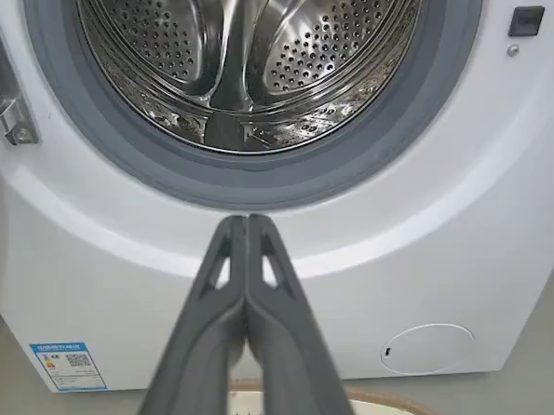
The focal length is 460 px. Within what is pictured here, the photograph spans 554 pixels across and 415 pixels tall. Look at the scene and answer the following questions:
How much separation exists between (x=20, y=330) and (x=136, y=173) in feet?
0.875

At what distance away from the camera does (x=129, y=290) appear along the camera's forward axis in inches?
19.06

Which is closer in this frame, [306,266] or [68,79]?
[68,79]

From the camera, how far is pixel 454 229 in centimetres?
45.0

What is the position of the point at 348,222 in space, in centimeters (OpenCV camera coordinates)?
(7.0, 1.6, 46.5)

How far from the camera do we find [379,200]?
1.480 feet

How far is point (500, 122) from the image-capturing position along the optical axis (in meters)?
0.404

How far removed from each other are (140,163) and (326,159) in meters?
0.175

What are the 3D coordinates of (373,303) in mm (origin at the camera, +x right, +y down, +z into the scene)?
(106, 108, 516)

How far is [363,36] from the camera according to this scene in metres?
0.419

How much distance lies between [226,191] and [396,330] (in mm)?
274

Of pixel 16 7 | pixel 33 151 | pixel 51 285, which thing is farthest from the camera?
pixel 51 285

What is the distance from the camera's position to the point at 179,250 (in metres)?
0.477

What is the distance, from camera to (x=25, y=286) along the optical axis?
0.474 meters

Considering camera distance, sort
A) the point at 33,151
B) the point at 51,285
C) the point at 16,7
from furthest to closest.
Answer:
the point at 51,285 > the point at 33,151 > the point at 16,7

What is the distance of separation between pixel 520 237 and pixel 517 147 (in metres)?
0.108

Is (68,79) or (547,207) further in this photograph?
(547,207)

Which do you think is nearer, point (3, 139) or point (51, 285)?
point (3, 139)

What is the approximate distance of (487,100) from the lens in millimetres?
391

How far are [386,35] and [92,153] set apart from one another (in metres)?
0.283

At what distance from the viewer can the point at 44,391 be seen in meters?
0.645

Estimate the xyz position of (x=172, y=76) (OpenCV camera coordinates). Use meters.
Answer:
(-0.106, -0.131, 0.451)

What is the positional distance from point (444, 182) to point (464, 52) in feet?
0.413
